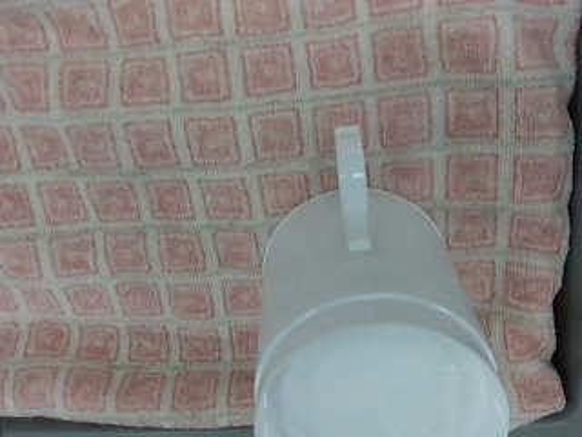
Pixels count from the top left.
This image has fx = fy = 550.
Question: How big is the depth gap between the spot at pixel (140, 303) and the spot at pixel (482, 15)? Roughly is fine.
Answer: ~57 millimeters

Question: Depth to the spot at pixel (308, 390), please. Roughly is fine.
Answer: ~145 millimeters

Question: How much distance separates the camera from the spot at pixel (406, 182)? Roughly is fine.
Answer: ~201 millimeters

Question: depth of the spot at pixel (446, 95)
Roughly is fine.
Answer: ~187 millimeters

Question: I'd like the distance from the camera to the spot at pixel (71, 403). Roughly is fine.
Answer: ~227 millimeters

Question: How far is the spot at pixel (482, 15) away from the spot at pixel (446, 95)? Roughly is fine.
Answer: ~27 millimeters

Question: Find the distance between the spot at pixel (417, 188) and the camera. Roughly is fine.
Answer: ~201 millimeters

